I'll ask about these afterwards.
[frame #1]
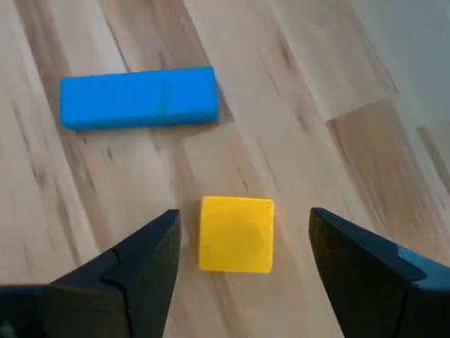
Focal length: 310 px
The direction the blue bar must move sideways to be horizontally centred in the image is right.
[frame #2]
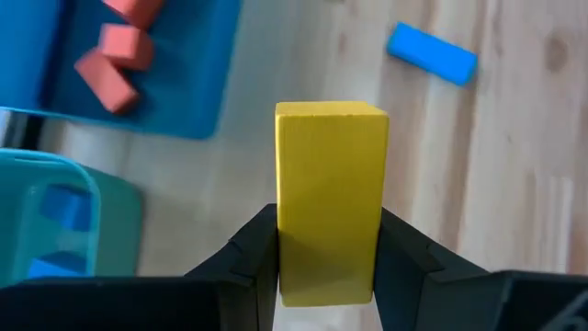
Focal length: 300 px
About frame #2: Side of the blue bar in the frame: right.
